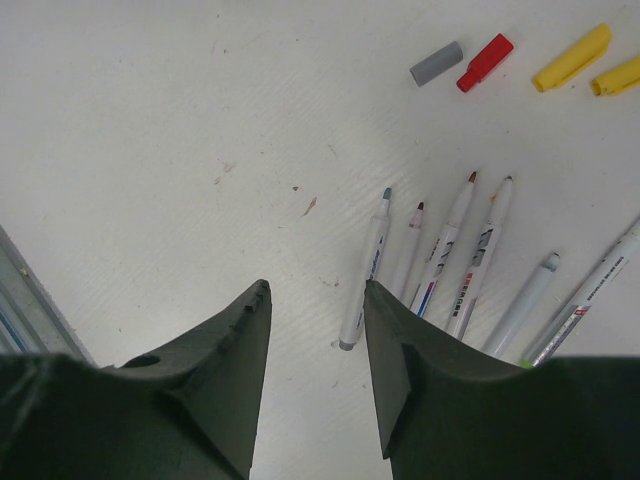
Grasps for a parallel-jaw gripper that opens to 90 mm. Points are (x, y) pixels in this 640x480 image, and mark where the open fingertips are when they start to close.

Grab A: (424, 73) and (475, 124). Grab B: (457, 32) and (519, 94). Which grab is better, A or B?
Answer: B

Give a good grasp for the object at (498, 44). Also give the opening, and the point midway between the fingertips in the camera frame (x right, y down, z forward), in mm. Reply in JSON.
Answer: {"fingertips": [[461, 48], [503, 88]], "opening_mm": 35, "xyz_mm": [97, -105, 232]}

